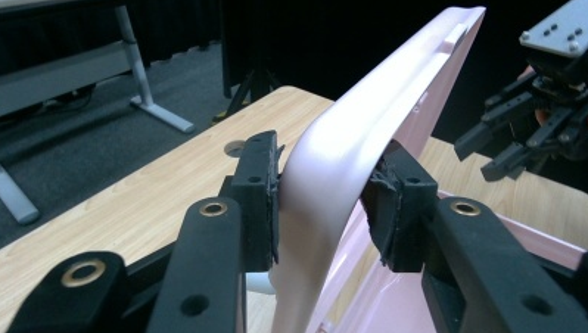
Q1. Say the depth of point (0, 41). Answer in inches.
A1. roughly 61.4 inches

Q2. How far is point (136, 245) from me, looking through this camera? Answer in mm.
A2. roughly 395 millimeters

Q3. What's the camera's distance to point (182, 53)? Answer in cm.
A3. roughly 251.8 centimeters

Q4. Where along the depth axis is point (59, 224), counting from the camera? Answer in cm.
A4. roughly 41.6 centimeters

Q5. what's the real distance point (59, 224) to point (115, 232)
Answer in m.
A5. roughly 0.078 meters

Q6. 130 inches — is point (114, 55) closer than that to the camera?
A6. yes

